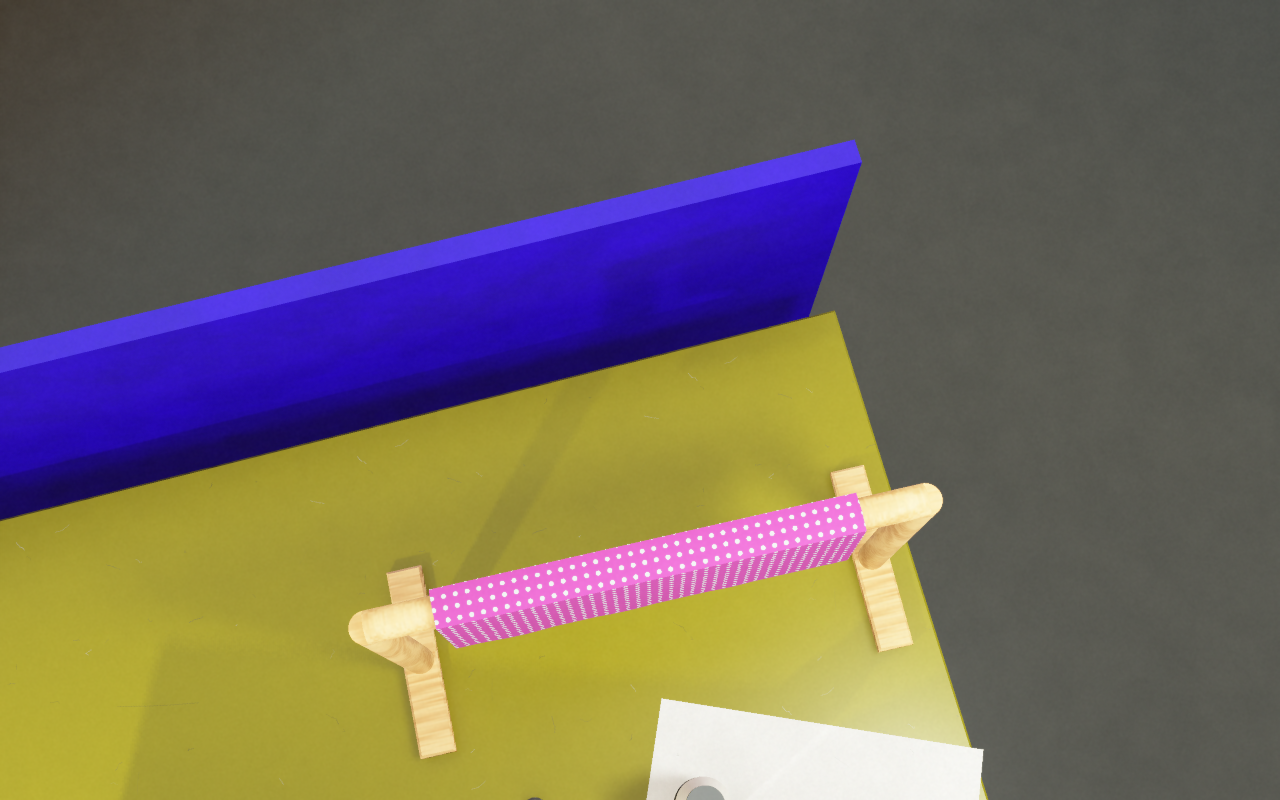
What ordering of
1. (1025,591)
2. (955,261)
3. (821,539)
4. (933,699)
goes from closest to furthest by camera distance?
(821,539) → (933,699) → (1025,591) → (955,261)

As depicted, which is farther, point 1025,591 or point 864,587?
point 1025,591

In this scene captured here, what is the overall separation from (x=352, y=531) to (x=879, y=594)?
1.511ft

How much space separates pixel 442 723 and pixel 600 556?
1.019ft

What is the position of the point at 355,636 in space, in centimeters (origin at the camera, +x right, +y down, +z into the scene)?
(-19.4, 16.1, 97.8)

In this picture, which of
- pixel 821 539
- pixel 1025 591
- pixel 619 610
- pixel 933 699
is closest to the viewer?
pixel 821 539

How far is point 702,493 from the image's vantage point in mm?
1267

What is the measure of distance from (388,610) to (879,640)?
1.485 feet

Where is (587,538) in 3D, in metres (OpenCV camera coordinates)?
(-0.046, 0.121, 1.257)

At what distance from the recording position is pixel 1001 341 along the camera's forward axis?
2159mm

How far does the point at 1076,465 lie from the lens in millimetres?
2108

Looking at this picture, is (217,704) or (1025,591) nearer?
(217,704)

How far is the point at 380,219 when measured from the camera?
7.264ft

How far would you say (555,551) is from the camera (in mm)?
1254

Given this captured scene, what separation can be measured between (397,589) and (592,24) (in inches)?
51.96

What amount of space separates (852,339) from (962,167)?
334mm

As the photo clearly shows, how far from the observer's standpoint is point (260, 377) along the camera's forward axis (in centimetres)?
124.1

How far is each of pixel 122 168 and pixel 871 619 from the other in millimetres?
1526

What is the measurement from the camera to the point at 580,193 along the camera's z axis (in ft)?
7.298

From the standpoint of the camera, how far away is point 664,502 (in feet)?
4.151

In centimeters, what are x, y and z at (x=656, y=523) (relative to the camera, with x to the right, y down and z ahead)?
(1.4, 10.8, 126.0)

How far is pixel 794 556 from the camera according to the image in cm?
101.5

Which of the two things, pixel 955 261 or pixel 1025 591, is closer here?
pixel 1025 591
